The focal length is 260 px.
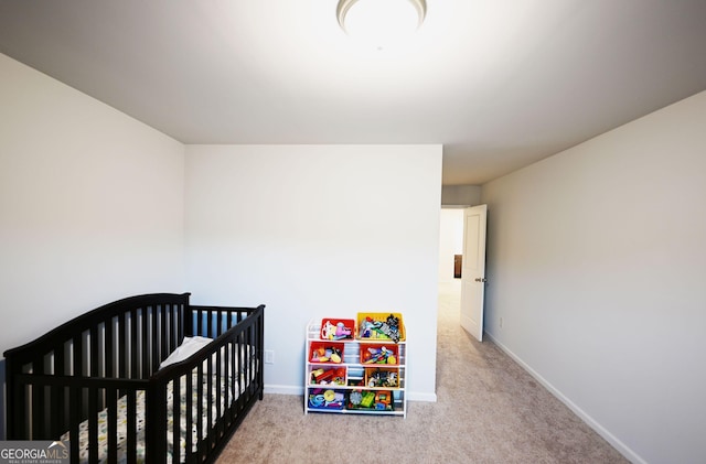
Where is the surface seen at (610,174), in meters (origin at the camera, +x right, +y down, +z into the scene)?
(1.96, -0.44, 1.97)

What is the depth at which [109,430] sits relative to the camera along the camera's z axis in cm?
115

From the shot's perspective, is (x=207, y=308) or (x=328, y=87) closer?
(x=328, y=87)

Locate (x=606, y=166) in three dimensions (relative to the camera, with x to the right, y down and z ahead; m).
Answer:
(1.96, -0.50, 2.01)

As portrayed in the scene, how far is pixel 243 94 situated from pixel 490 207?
12.0 ft

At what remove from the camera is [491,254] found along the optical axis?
3850 millimetres

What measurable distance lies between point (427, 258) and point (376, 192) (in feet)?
2.50

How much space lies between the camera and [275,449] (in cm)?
178

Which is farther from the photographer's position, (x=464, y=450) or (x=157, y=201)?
(x=157, y=201)

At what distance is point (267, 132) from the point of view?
2.14 metres

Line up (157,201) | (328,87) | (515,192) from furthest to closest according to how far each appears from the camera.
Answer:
(515,192), (157,201), (328,87)

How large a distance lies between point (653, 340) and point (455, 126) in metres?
1.89

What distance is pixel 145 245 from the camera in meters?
2.08

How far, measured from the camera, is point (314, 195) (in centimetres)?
242

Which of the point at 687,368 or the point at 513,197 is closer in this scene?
the point at 687,368

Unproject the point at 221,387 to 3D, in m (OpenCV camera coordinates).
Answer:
(-0.91, 1.08, 1.80)

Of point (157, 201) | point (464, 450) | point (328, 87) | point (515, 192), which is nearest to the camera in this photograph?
point (328, 87)

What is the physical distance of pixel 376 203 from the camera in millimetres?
2393

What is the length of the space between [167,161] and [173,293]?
1.18 meters

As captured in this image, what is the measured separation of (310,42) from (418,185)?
1.53m

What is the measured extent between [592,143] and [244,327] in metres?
3.15

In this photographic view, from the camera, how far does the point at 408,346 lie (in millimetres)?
2379

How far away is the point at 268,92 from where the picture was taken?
4.93ft
